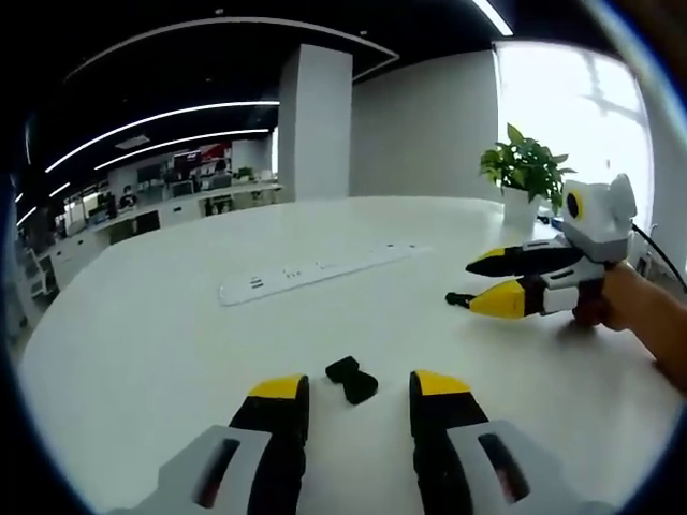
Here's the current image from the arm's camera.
Operator: Say how far pixel (353, 101) is from the flat white power strip at (317, 273).
[A] 2.33 meters
[B] 4.89 meters
[C] 1.61 meters
[D] 3.37 meters
Robot: D
Operator: camera to the flat white power strip at (317, 273) distance pls
[A] 2.33 meters
[B] 0.27 meters
[C] 1.13 meters
[D] 0.55 meters
Robot: B
Operator: Check whether the distance from the camera to pixel (191, 184) is below 5.4 meters.
[A] Yes
[B] No
Robot: A
Operator: Could you work out the distance between pixel (191, 184) and pixel (436, 306)?
[A] 3.54 meters
[B] 2.12 meters
Robot: A
Operator: What's the depth to pixel (371, 89)?
[A] 2.31 meters
[B] 1.17 meters
Robot: A
Operator: Tell me the distance from the camera to pixel (436, 306).
[A] 0.21 meters
[B] 0.30 meters
Robot: A
Operator: Tell me the distance from the camera to pixel (280, 281).
[A] 0.44 meters
[B] 0.14 meters
[C] 0.79 meters
[D] 0.25 meters
Robot: D
Operator: How much more remote from the camera is pixel (231, 144) than pixel (356, 186)?
[A] 1.02 meters
[B] 0.23 meters
[C] 0.49 meters
Robot: A
